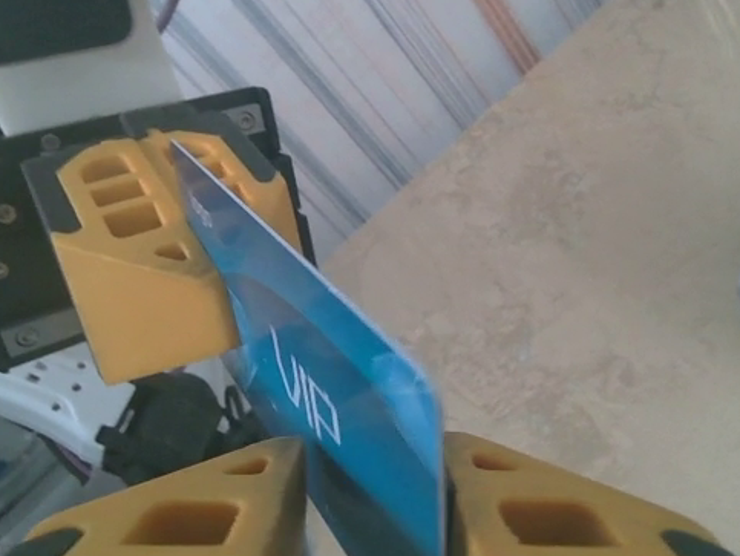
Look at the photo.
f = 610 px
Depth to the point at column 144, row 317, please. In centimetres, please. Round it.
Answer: approximately 12 cm
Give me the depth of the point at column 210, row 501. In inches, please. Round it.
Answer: approximately 3 in
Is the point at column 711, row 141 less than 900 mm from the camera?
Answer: yes
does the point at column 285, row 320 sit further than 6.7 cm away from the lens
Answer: yes
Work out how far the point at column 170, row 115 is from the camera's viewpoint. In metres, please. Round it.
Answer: approximately 0.16 m
